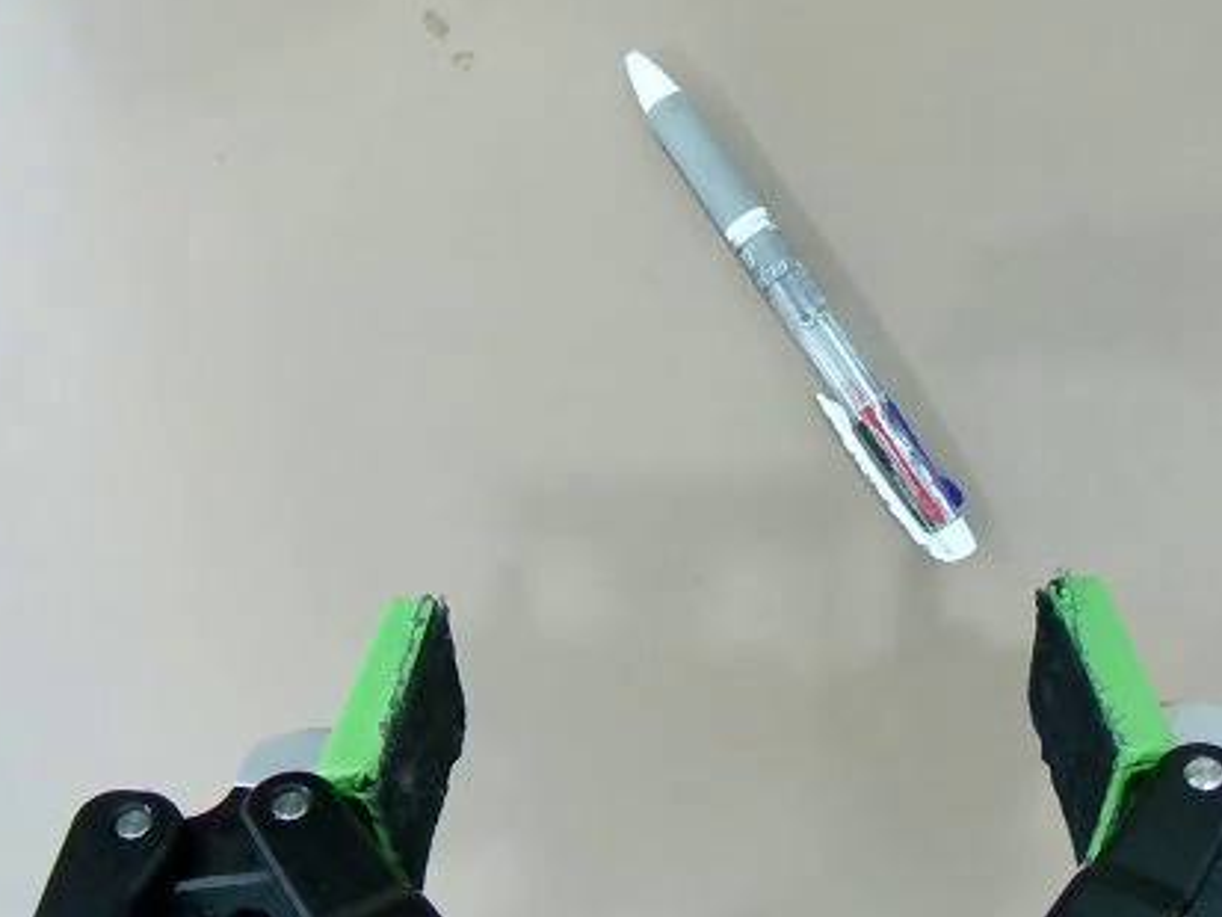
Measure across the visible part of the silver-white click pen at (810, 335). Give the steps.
Actual span: about 13.8 cm
Edges: (625, 67), (963, 556)
Apparent span = sqrt((963 - 625)^2 + (556 - 67)^2) = 594 px
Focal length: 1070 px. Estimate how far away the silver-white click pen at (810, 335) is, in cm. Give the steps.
Distance from the camera = focal length * actual span / apparent span = 1070 * 13.8 / 594 = 24.9 cm
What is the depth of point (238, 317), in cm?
26.7
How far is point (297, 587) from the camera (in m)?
0.256
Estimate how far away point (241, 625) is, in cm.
25.8
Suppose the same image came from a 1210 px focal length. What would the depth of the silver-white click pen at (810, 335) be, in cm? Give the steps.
Distance from the camera = focal length * actual span / apparent span = 1210 * 13.8 / 594 = 28.1 cm
